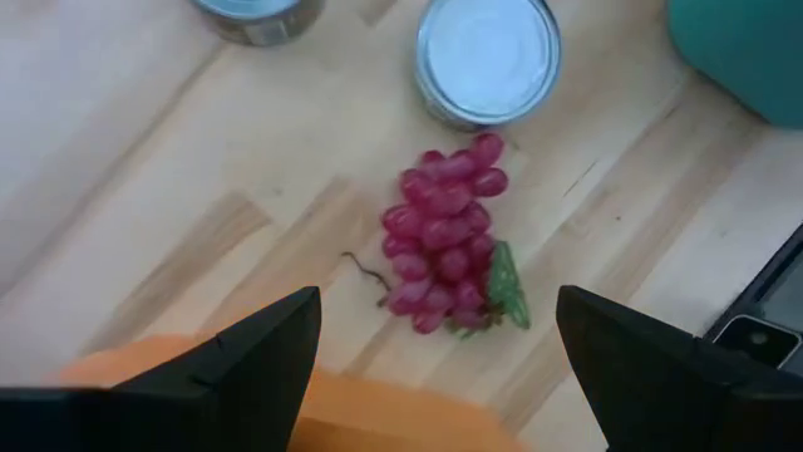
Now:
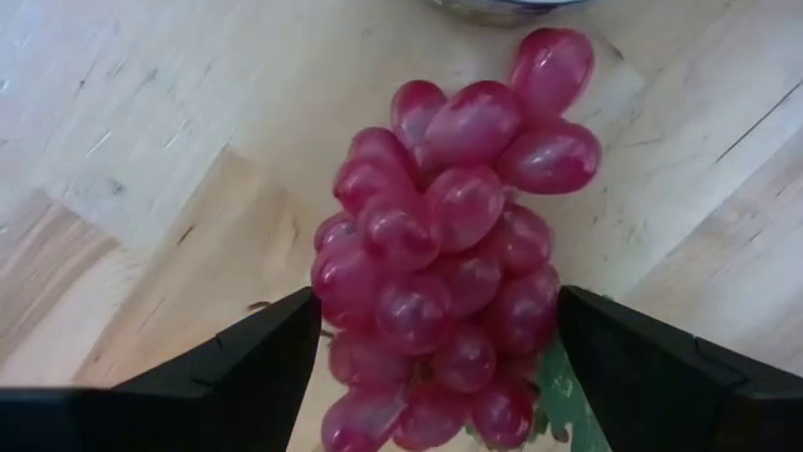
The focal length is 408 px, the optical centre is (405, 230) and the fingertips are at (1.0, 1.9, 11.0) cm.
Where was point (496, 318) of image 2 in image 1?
[467, 246]
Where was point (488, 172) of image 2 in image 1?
[463, 184]
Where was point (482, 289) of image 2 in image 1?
[462, 230]
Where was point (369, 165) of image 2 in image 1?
[417, 177]
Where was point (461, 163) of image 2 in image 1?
[453, 180]
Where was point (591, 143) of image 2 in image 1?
[504, 175]
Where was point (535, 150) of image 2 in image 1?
[482, 177]
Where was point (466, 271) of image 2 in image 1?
[456, 222]
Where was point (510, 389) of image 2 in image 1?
[474, 281]
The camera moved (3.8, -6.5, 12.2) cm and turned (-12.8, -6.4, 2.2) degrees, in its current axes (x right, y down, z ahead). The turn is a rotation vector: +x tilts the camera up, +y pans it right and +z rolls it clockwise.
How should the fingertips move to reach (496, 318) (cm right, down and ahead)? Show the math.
Match in image 1: (467, 246)
Lens distortion: small
Without the rotation = (467, 246) rotated by (12.8, 6.4, -2.2) degrees = (515, 150)
Disparity in y = 150 - 318 = -168 px
Pixels from centre = 150 - 230 = -80 px
Depth = (focal length * move down - pixels from centre * move ahead) / disparity = (408 * (-6.5) - (-80) * 12.2) / (-168) = (-2652 - (-976)) / (-168) = -1676 / (-168) = 10.0 cm
Right of the camera = (x - centre x) * depth / focal length = (496 - 405) * 10.0 / 408 = 2.2 cm
Down from the camera = (y - centre y) * depth / focal length = (318 - 230) * 10.0 / 408 = 2.2 cm
From the fingertips = (right, down, depth) - fingertips = (2.2, 2.2, 10.0) - (1.0, 1.9, 11.0) = (1.2, 0.3, -1.0) cm
Would the fingertips close on that exact spot? yes
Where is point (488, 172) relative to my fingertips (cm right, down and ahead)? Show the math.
Match in image 1: (463, 184)
Lens distortion: small
Without the rotation = (463, 184) rotated by (12.8, 6.4, -2.2) degrees = (511, 82)
Disparity in y = 82 - 172 = -90 px
Pixels from centre = 82 - 230 = -148 px
Depth = (focal length * move down - pixels from centre * move ahead) / disparity = (408 * (-6.5) - (-148) * 12.2) / (-90) = (-2652 - (-1805.6)) / (-90) = -846.4 / (-90) = 9.4 cm
Right of the camera = (x - centre x) * depth / focal length = (488 - 405) * 9.4 / 408 = 1.9 cm
Down from the camera = (y - centre y) * depth / focal length = (172 - 230) * 9.4 / 408 = -1.3 cm
From the fingertips = (right, down, depth) - fingertips = (1.9, -1.3, 9.4) - (1.0, 1.9, 11.0) = (0.9, -3.2, -1.6) cm
Would the fingertips close on that exact spot? no
